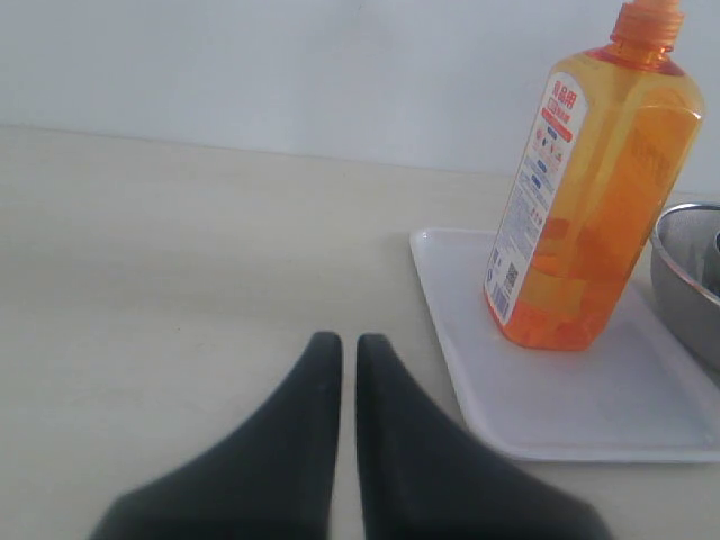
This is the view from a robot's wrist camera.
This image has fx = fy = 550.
Work out how far the bare table near (169, 281) is from the camera's viewpoint. Use meters. Roughly is fine.
Answer:
That's 0.43 m.
Not the pixel distance, the real one: how far is the bare table near (169, 281) from pixel (583, 106) (meters)? Roughly is fine.
Answer:
It comes to 0.32 m.
How much distance lies between pixel (610, 89) and pixel (110, 471), point to point (meters)? Roughly is fine.
Answer:
~0.34 m
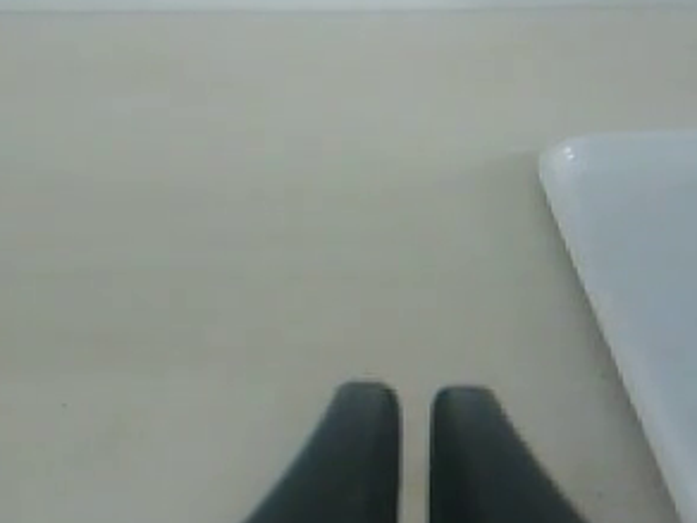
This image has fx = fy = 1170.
Work out how far pixel (375, 206) is from the camera's viewpoint. Use meters. Roughly is fine.
Answer:
That's 0.49 m.
Not the pixel distance, the real one: how far is pixel (72, 240) from pixel (10, 306) (meters)? Roughly is fine.
Answer:
It comes to 0.05 m.
How much distance lies between pixel (335, 48) and pixel (375, 206), point to point (meters)? Roughly is fine.
Answer:
~0.16 m
